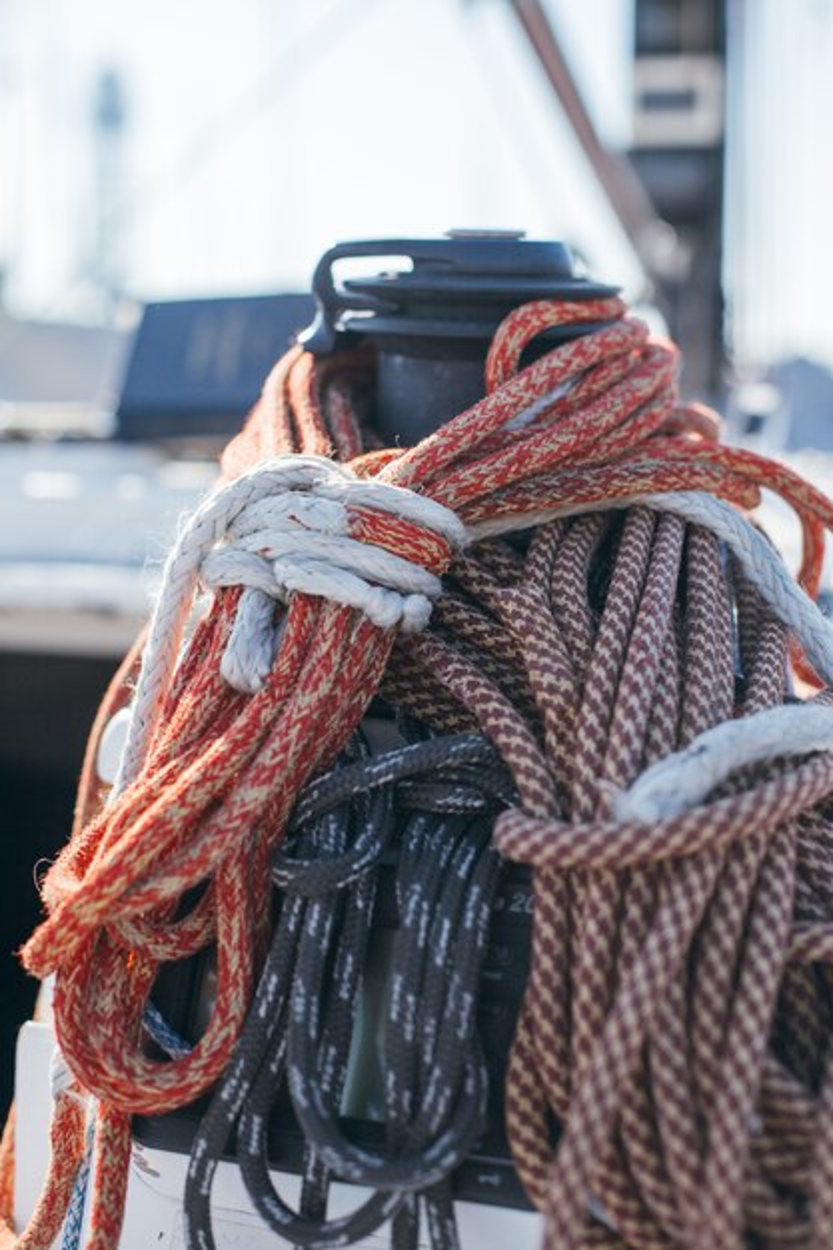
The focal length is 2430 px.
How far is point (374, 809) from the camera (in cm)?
91.2
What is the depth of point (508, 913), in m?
0.892
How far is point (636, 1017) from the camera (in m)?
0.809
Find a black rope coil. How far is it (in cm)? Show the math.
Location: (326, 997)
Opposite edges: (310, 1249), (426, 741)
Apparent size = √((426 − 310)² + (1249 − 741)²) = 521 px
Real size ≈ 18.9 cm
Depth = focal length × real size ÷ apparent size = 2430 × 18.9 ÷ 521 = 88.2 cm
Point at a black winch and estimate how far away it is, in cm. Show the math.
Location: (440, 314)
Opposite edges: (316, 354), (580, 270)
Apparent size = √((580 − 316)² + (354 − 270)²) = 277 px
Real size ≈ 11.8 cm
Depth = focal length × real size ÷ apparent size = 2430 × 11.8 ÷ 277 = 103.5 cm
